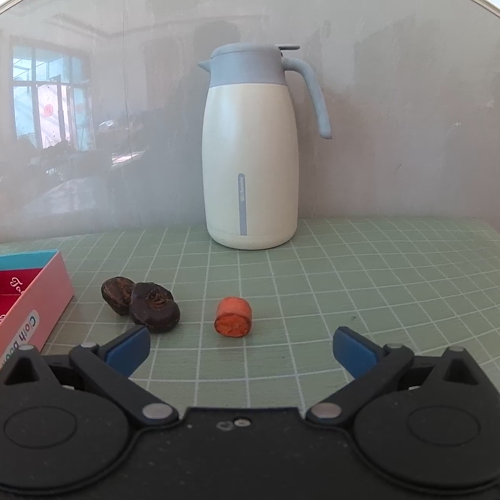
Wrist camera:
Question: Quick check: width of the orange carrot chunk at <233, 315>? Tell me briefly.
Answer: Close to 1.1 inches.

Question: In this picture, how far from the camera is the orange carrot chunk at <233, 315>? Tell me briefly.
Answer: About 8.8 inches from the camera.

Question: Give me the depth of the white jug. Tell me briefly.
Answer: Its depth is about 12.3 inches.

